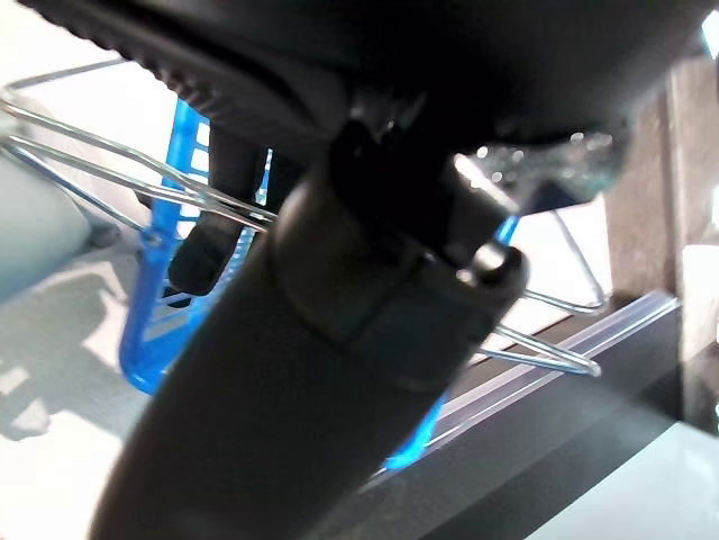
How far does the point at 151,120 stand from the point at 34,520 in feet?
1.948

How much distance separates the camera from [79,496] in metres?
0.486

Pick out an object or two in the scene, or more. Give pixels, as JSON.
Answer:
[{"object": "wire handle", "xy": [121, 177]}]

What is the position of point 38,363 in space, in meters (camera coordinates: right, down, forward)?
(-0.438, 0.105, 0.452)

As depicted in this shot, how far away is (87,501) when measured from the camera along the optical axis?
0.490m

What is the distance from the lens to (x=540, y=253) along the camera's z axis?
758 millimetres

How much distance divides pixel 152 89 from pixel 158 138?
2.69 inches

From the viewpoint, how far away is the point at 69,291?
45.5cm

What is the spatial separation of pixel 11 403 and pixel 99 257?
0.227 meters

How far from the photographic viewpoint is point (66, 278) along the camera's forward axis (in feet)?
1.488

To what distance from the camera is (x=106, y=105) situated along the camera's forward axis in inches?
18.22

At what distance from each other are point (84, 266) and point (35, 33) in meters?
0.308

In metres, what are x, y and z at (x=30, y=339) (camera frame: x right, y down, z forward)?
(-0.443, 0.071, 0.446)

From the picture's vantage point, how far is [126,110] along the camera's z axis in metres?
0.470

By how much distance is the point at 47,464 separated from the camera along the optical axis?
0.470 m
